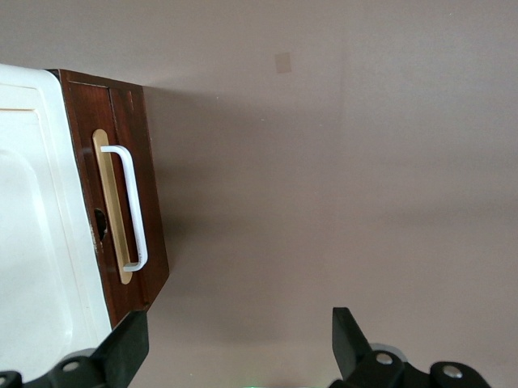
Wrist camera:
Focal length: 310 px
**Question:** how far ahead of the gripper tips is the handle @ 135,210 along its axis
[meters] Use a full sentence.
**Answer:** Measured along the approach axis, the fingertips are short of the handle @ 135,210 by 0.243 m.

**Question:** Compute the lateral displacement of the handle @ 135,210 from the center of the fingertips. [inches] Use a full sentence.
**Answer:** With respect to the gripper tips, the lateral displacement of the handle @ 135,210 is 5.8 in to the left.

